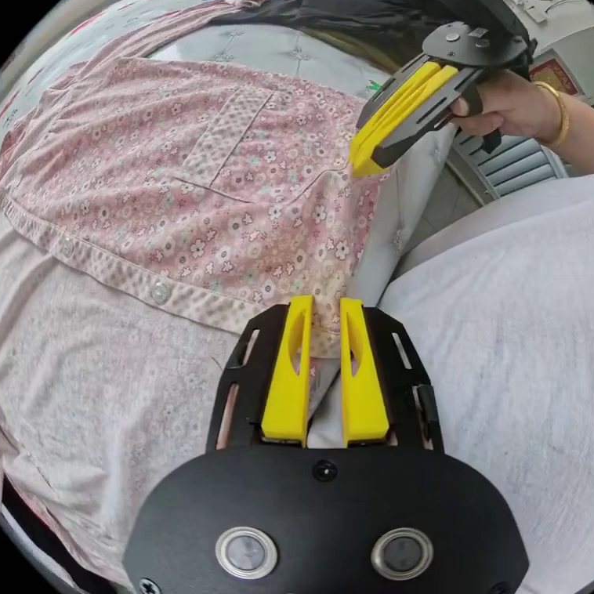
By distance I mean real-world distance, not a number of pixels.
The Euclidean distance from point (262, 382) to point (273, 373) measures 6 mm.
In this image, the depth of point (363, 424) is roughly 61 mm.
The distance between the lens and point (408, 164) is 287 mm.
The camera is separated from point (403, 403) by 64 mm.
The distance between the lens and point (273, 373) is 81 mm.
